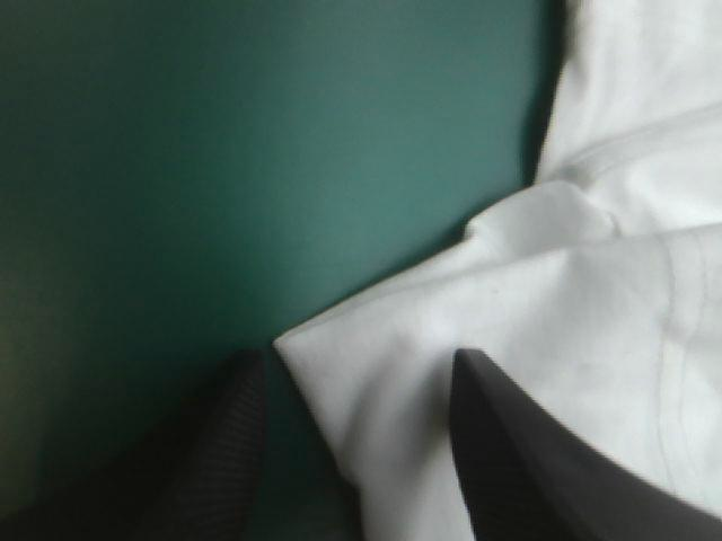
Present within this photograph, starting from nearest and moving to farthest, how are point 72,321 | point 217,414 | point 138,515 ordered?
1. point 138,515
2. point 217,414
3. point 72,321

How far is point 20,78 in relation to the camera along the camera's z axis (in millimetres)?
118

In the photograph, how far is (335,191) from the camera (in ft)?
0.439

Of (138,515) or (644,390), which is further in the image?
(644,390)

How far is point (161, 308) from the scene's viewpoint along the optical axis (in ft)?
0.405

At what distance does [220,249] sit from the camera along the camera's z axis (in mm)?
127

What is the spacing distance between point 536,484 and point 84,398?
9.4 cm

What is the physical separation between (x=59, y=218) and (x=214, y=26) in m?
0.054

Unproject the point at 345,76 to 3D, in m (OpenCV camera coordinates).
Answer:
(-0.003, -0.040, 0.135)

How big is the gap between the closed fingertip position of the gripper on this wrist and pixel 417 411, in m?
0.017

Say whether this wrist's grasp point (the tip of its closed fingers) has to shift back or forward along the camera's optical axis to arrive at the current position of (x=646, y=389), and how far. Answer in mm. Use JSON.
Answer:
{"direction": "forward", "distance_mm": 28}

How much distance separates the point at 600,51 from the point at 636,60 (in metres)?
0.012

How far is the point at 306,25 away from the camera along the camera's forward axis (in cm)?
13.3

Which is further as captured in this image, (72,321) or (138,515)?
(72,321)

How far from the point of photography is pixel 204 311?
0.125 meters

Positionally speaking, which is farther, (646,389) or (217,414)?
(646,389)

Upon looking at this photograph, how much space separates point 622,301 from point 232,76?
4.39 inches

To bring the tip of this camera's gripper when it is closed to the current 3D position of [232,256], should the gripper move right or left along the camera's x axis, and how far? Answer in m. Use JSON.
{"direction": "left", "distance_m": 0.030}

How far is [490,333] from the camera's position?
13.7 centimetres

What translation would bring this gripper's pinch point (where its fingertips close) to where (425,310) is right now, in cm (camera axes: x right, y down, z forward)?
(1.5, -1.6, 1.1)

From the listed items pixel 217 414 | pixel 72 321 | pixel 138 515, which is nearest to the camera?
pixel 138 515

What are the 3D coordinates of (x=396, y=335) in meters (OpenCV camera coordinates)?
(0.009, 0.021, 0.129)

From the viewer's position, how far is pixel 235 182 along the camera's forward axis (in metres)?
0.128

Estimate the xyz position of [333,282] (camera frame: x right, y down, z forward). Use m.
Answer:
(-0.006, 0.009, 0.133)

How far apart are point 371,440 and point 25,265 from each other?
3.28 inches

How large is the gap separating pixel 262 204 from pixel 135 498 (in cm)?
7.4

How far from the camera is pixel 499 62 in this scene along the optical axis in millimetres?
146
